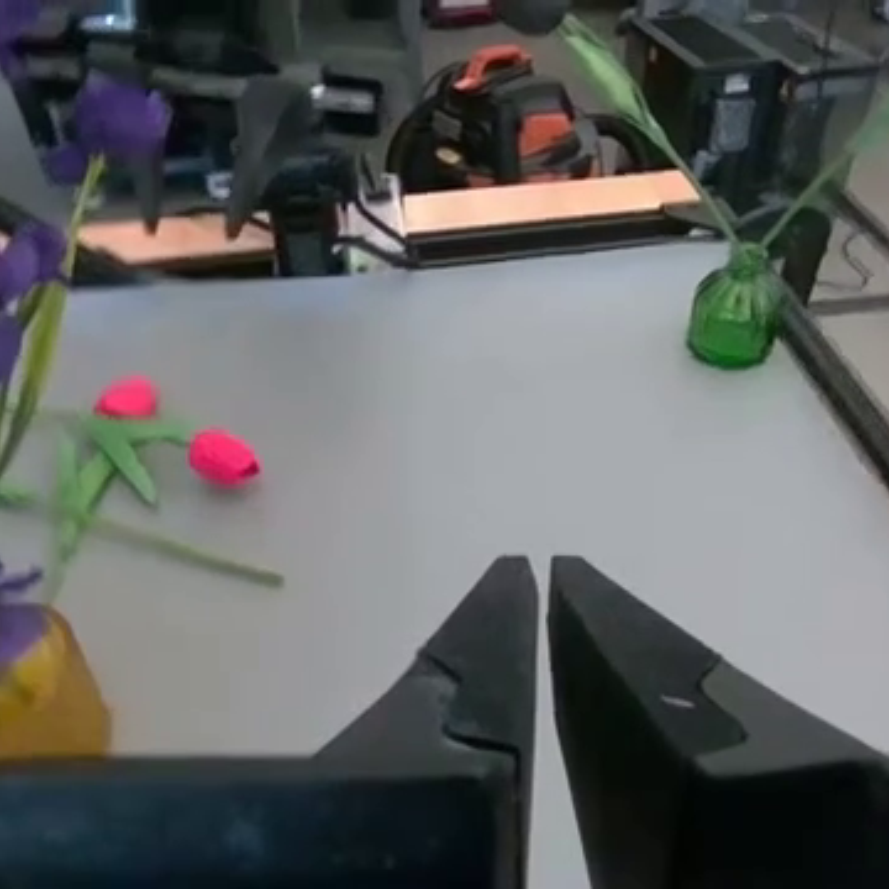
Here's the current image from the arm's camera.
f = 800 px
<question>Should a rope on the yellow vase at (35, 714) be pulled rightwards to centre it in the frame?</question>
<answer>Yes</answer>
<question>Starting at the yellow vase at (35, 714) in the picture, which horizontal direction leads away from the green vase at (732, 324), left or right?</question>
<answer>Left</answer>
